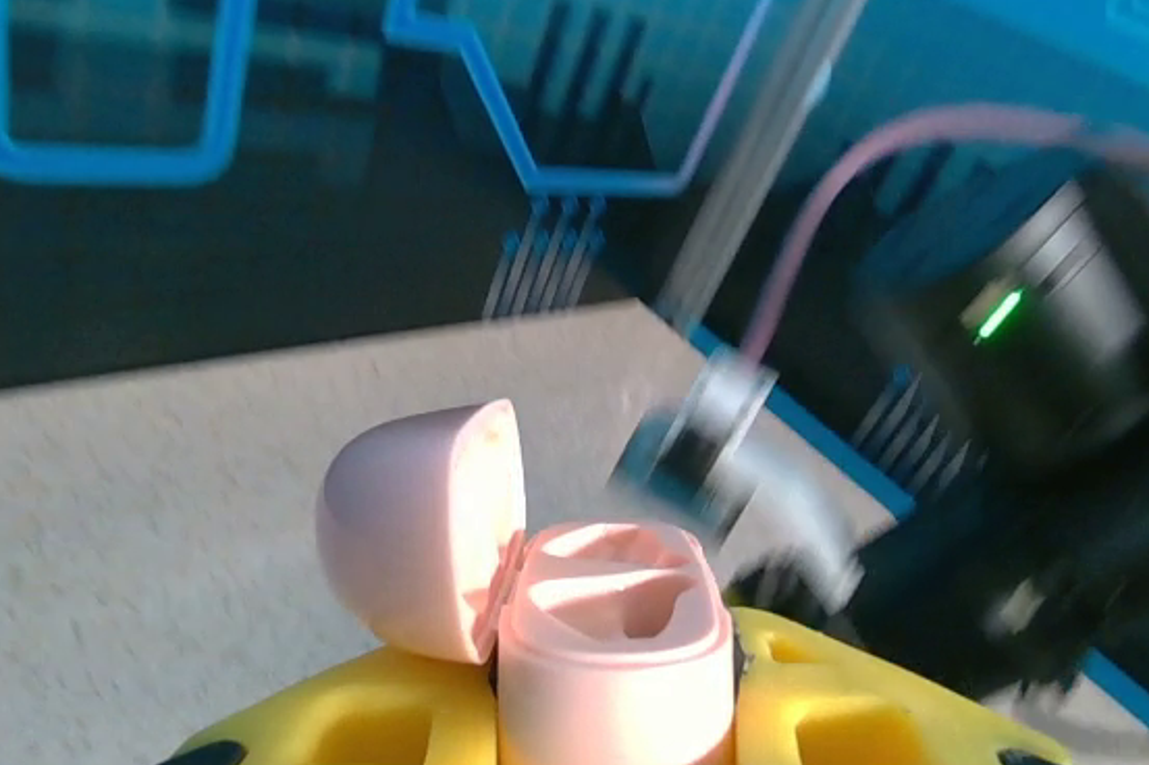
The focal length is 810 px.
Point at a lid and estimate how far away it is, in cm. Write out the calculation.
Pixel: (420, 510)
Edges: (420, 416), (420, 653)
Apparent size = 653 - 416 = 237 px
True size: about 2.2 cm
Depth = focal length * true size / apparent size = 810 * 2.2 / 237 = 7.5 cm
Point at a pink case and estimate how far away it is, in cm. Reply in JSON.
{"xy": [603, 618], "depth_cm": 7.5}
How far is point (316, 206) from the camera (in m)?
0.56
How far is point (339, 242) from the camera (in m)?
0.59
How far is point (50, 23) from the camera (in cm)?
39.5
